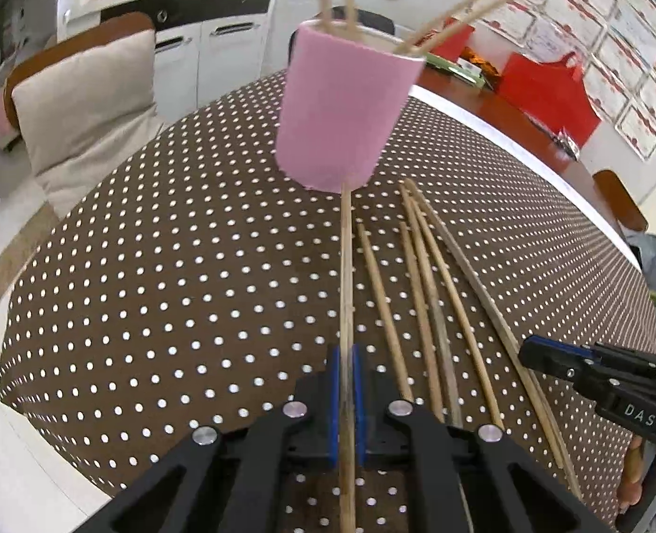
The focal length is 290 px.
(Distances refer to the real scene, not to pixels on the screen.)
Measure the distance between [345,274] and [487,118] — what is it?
0.552 m

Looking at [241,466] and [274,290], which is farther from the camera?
[274,290]

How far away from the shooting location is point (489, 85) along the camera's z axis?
2.647ft

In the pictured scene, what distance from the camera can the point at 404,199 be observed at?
215mm

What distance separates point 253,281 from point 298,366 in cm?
5.1

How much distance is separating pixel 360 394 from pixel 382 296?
75mm

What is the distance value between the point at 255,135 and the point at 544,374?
301 mm

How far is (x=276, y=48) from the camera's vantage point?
3.720 ft

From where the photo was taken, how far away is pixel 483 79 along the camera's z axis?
73.2cm

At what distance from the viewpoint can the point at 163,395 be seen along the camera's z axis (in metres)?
0.107

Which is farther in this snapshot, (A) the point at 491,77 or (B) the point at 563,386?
(A) the point at 491,77

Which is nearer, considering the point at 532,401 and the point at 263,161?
the point at 532,401

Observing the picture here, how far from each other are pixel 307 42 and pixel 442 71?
77.6cm

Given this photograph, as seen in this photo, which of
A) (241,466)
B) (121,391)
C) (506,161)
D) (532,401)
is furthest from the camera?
(506,161)

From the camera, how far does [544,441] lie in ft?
0.423

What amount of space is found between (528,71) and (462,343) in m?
1.091

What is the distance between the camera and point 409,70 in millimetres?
133

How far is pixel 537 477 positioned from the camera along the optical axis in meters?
0.042

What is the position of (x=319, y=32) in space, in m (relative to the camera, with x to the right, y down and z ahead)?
(-0.006, -0.128, 0.120)

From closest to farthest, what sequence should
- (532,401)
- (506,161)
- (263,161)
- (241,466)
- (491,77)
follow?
(241,466), (532,401), (263,161), (506,161), (491,77)

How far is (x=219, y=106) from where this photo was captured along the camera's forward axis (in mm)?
247

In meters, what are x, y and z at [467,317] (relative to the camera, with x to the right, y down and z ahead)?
(0.087, 0.032, 0.164)

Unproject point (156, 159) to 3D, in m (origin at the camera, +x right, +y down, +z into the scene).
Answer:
(-0.135, -0.085, 0.187)
